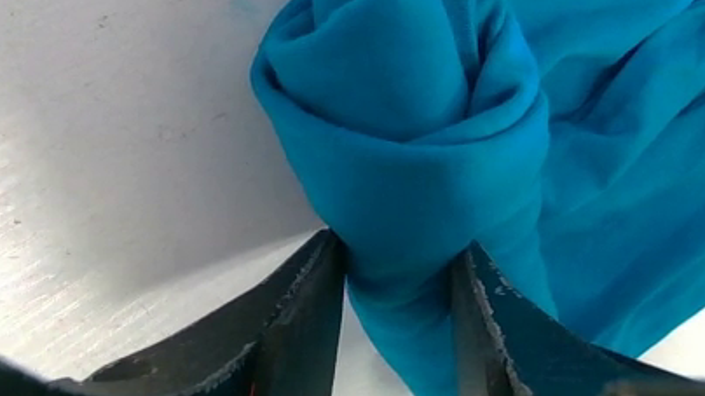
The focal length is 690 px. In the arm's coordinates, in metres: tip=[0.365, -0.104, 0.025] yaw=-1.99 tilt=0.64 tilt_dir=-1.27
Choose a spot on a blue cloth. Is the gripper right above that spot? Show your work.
Blue cloth: at (613, 61)
Going straight down, the gripper lands at: (396, 247)
Error right in the picture ≈ 0.064 m
Error up in the picture ≈ 0.029 m
Picture right, in the arm's axes = (cos(yaw), sin(yaw)) = (cos(-1.99), sin(-1.99)) = (-0.407, -0.913)
Picture up, in the arm's axes = (-sin(yaw), cos(yaw)) = (0.913, -0.407)
Move = error right × picture right + error up × picture up = 0.064 × (-0.407, -0.913) + 0.029 × (0.913, -0.407) = (0.000, -0.070) m
Goal = tip + move = (0.365, -0.104) + (0.000, -0.070) = (0.365, -0.174) m
Distance to move = √(0.000² + (-0.070)²) = 0.070 m
Lined up (within 0.02 m)? 0.070 ≥ 0.02, so no
